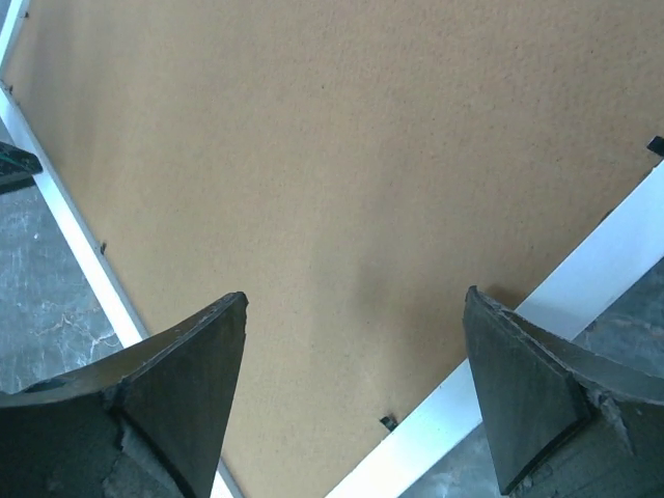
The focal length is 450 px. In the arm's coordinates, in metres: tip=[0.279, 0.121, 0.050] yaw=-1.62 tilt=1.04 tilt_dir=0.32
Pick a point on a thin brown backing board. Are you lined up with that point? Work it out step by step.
Thin brown backing board: at (343, 158)
Going straight down, the gripper lands at: (397, 296)
Error right in the image ≈ -0.025 m
Error up in the image ≈ 0.058 m
Image right, in the arm's axes = (cos(yaw), sin(yaw)) = (cos(-1.62), sin(-1.62)) = (-0.049, -0.999)
Image up, in the arm's axes = (-sin(yaw), cos(yaw)) = (0.999, -0.049)
Move = error right × image right + error up × image up = -0.025 × (-0.049, -0.999) + 0.058 × (0.999, -0.049) = (0.059, 0.022) m
Goal = tip + move = (0.279, 0.121) + (0.059, 0.022) = (0.338, 0.143) m
Length of the move = √(0.059² + 0.022²) = 0.063 m
Lined up (within 0.02 m)? 0.063 ≥ 0.02, so no
